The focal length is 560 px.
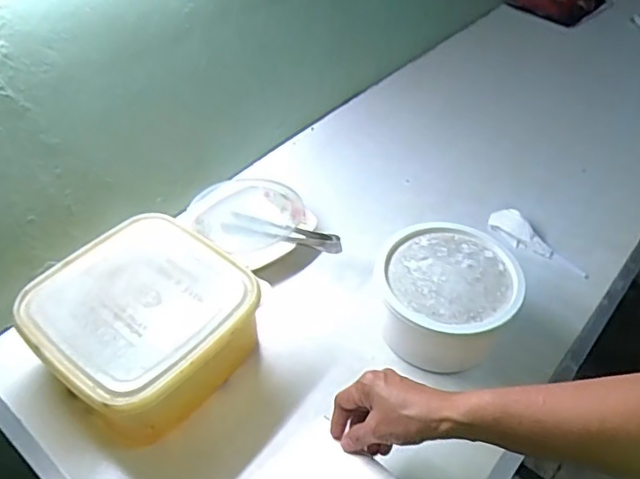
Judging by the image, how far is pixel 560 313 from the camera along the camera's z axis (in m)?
0.707

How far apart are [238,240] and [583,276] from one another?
1.550 feet

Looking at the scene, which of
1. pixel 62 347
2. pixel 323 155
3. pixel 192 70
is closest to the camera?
pixel 62 347

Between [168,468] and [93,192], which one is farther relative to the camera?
[93,192]

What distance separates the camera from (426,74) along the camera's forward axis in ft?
3.798

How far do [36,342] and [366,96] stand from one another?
0.725 m

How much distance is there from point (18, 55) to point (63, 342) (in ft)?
0.981

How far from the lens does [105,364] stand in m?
0.552

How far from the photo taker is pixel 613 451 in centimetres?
39.3

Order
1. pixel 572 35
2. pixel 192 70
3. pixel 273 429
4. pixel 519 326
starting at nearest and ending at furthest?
pixel 273 429, pixel 519 326, pixel 192 70, pixel 572 35

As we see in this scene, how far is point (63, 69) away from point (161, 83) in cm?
19.2

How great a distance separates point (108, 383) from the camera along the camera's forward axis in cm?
53.6

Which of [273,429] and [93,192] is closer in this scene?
[273,429]

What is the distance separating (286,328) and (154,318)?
6.71 inches

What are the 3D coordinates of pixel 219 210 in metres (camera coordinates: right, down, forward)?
(-0.148, -0.042, 0.825)

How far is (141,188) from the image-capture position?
834 millimetres

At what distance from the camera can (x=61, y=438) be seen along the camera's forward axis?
59.7cm

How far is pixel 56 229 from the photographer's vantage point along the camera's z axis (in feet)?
2.294

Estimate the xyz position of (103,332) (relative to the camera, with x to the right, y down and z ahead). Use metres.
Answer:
(-0.224, 0.096, 0.578)

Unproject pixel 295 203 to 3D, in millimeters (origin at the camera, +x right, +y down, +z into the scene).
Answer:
(-36, -53, 829)

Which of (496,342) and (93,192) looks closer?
(496,342)

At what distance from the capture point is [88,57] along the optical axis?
2.135ft

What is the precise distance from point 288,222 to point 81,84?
32.8cm
